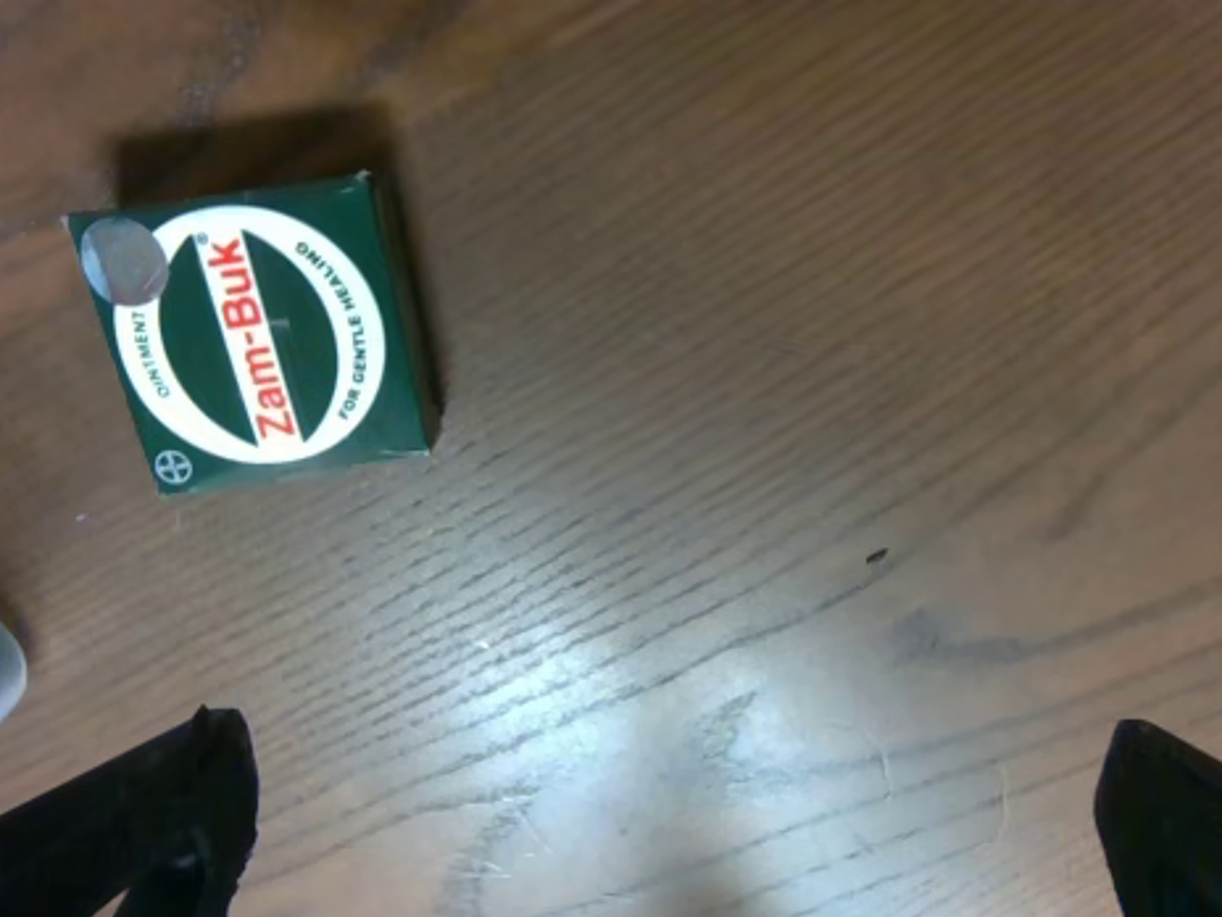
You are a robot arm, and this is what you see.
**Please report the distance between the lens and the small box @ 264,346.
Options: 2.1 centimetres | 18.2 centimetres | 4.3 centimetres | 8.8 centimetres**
18.2 centimetres

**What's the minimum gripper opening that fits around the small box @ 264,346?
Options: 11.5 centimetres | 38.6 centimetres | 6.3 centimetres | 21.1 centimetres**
6.3 centimetres

